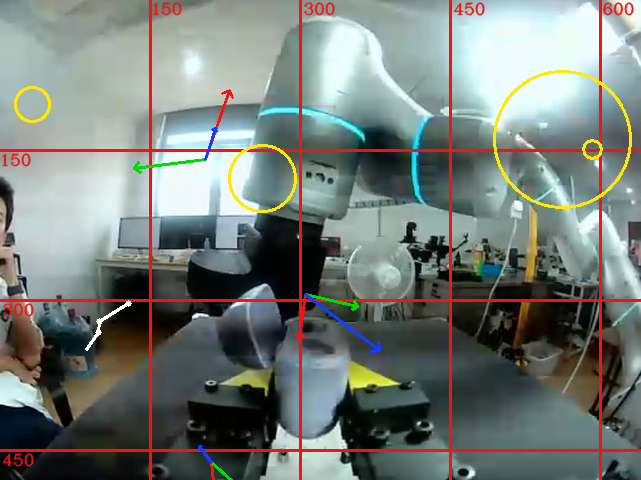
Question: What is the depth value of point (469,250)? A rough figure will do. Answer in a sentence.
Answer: The camera depth at point (469,250) is 261cm.

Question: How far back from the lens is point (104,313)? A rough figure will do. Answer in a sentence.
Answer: From the lens, point (104,313) is about 204cm away.

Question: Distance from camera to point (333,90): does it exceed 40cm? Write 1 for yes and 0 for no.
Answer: 0

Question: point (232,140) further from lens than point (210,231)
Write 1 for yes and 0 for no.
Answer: 1

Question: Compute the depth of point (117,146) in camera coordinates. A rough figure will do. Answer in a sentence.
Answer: The range from the camera to point (117,146) is 218cm.

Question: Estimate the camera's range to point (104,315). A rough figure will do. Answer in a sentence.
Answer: Relative to the camera, point (104,315) sits at a depth of 203cm.

